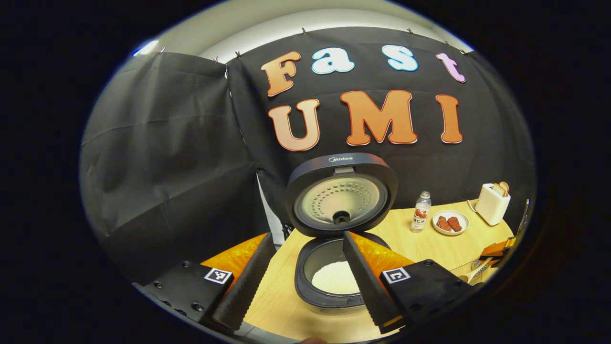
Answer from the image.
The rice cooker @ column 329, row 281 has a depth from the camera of 0.299 metres.
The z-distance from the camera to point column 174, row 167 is 0.484 metres.
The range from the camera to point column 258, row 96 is 0.888 metres.
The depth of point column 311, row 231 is 0.368 metres.
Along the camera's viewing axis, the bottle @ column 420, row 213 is 0.435 metres out.
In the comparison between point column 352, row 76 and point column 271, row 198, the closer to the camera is point column 352, row 76.
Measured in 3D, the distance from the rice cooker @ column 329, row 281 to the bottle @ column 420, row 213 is 0.418 metres.
